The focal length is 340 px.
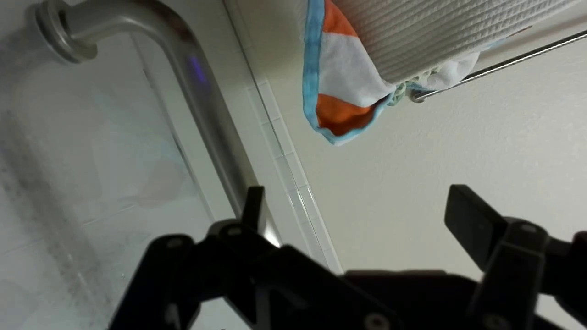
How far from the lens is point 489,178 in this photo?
1.042 meters

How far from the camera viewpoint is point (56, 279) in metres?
0.186

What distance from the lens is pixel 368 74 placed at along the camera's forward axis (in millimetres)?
447

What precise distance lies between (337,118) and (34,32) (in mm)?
396

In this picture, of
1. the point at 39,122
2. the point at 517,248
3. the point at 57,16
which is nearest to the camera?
the point at 517,248

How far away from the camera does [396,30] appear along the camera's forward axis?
429mm

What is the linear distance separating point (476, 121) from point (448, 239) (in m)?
0.384

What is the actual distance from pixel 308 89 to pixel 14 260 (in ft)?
1.286

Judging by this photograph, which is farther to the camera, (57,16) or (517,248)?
(57,16)

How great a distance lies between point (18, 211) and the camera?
17.8 cm

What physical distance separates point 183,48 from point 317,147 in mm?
875

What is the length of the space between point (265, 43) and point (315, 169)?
1.313ft

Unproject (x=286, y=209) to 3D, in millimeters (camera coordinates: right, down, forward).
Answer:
(-27, 138, 1054)

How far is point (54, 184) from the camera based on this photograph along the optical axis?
193mm

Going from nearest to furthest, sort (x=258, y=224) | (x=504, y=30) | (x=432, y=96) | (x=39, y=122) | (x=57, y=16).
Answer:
(x=258, y=224), (x=57, y=16), (x=39, y=122), (x=504, y=30), (x=432, y=96)

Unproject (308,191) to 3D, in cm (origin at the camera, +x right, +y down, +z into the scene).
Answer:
(4.0, 8.1, 105.0)

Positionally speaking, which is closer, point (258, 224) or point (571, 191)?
point (258, 224)

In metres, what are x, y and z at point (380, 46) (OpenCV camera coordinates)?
(0.112, -0.158, 0.445)

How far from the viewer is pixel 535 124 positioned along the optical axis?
39.47 inches

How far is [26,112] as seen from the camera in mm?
181

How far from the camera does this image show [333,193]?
1062mm

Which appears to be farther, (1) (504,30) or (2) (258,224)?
(1) (504,30)

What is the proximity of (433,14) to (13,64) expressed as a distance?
0.409 metres
